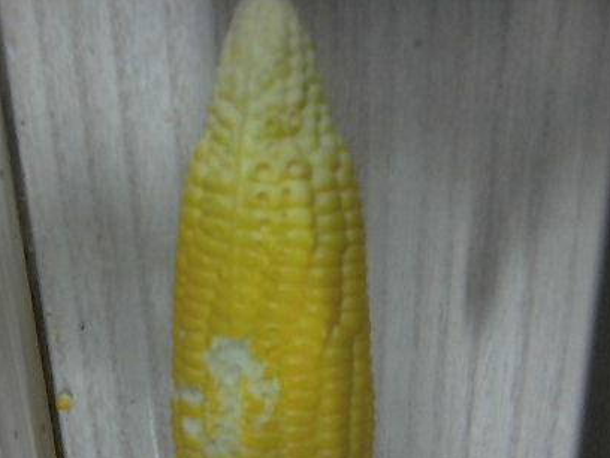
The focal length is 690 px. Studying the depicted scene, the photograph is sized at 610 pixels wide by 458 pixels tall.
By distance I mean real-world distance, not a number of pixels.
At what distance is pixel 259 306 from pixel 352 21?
0.077 meters

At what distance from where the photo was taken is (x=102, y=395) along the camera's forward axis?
0.637 ft

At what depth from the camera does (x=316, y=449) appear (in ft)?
0.504

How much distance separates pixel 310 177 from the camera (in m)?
0.144

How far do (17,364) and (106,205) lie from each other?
0.046m

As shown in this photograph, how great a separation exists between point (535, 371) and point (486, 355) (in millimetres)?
16

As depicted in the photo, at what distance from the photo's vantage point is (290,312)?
0.145 metres

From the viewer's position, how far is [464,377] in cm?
20.8

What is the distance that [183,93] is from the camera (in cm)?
17.4

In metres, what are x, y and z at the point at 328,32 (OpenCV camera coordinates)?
(0.006, -0.049, 0.176)

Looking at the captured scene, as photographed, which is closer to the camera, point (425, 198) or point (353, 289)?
point (353, 289)

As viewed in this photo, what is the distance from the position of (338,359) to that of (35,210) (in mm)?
88

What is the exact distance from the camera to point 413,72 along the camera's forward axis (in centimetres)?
18.1

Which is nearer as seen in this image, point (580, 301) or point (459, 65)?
point (459, 65)

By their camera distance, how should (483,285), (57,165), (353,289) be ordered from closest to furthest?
(353,289), (57,165), (483,285)

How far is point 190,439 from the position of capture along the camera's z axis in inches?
6.13

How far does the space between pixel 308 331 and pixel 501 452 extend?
103mm

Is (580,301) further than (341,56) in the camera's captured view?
Yes

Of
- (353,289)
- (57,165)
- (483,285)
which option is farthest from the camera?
(483,285)

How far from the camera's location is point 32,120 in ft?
0.560

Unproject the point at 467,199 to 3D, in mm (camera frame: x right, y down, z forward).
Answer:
(44, -8, 193)

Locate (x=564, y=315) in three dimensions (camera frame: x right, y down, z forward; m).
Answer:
(0.074, 0.025, 0.206)

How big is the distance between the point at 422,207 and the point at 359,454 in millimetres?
68
